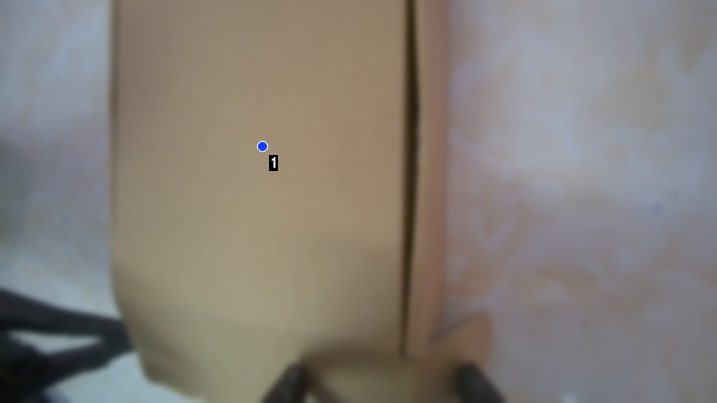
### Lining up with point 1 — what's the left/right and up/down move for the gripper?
4.0 centimetres to the left, 6.6 centimetres up.

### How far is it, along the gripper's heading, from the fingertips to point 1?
Approx. 3.6 centimetres.

